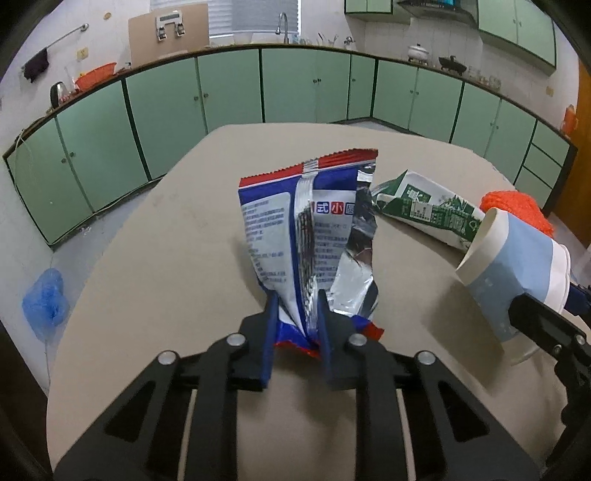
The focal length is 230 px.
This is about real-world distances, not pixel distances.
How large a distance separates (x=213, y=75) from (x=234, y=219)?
1.35 m

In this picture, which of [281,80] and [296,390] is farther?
[281,80]

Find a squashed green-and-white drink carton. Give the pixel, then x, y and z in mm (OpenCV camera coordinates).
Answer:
(429, 211), at (105, -26, 161)

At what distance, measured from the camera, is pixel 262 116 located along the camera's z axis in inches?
55.61

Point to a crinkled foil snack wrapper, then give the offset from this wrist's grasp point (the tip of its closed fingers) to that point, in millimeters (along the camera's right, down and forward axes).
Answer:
(310, 236), offset (7, -38, -18)

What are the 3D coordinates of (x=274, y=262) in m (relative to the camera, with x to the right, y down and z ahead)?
(-0.012, 0.010, 0.116)

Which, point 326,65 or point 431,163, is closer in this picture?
point 431,163

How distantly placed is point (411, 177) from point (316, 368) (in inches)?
6.82

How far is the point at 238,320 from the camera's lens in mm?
129

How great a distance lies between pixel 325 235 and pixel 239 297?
70mm

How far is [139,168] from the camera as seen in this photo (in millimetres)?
1064

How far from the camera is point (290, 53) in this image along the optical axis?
3.877 ft

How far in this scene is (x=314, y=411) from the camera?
0.09 m

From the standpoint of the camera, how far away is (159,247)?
17.1 cm

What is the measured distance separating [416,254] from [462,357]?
88 mm

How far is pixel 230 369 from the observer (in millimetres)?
63

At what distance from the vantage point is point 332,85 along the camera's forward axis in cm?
159.4

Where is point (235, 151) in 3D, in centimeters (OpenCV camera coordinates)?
(-8.9, -13.1, 29.7)

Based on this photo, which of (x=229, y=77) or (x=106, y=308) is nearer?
(x=106, y=308)
